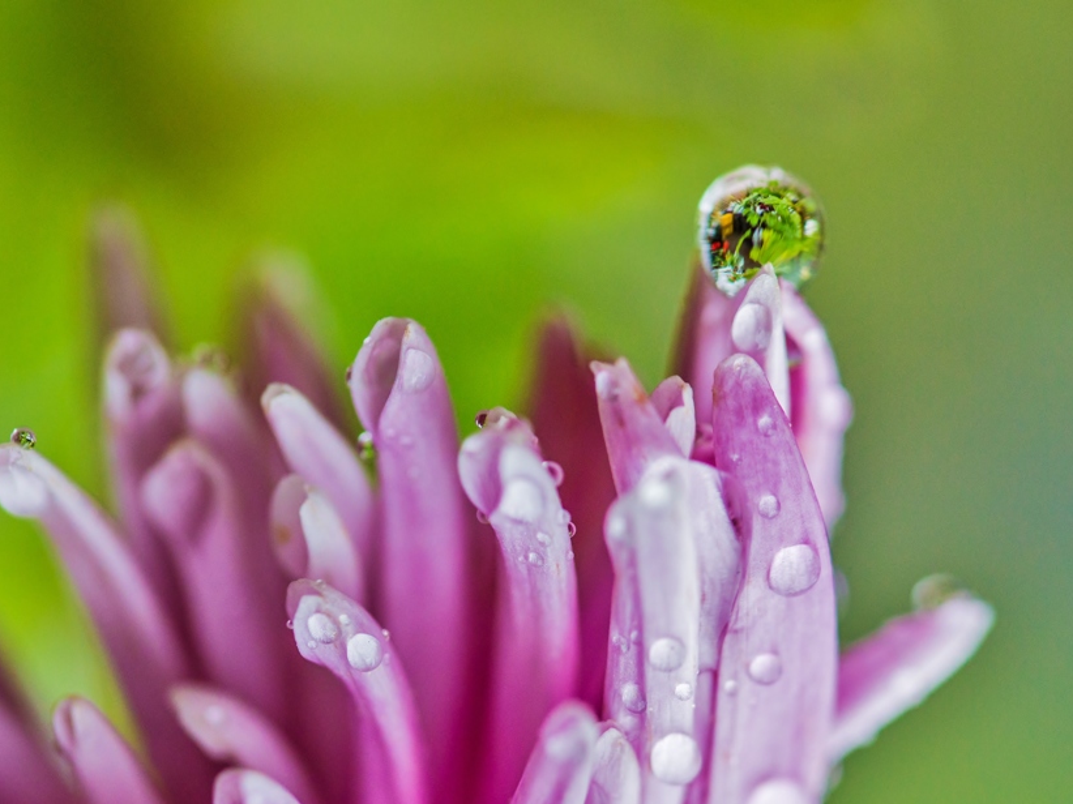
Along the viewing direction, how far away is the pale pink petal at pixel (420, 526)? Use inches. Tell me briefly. The camera is separated from the pale pink petal at pixel (420, 526) by 1.5 inches.
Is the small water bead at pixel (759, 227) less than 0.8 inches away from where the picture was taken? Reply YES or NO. NO
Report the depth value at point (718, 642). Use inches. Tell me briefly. Point (718, 642) has a depth from the camera of 1.4 inches.
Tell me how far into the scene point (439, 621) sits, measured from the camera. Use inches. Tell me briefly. Point (439, 621) appears at a camera distance of 1.5 inches.
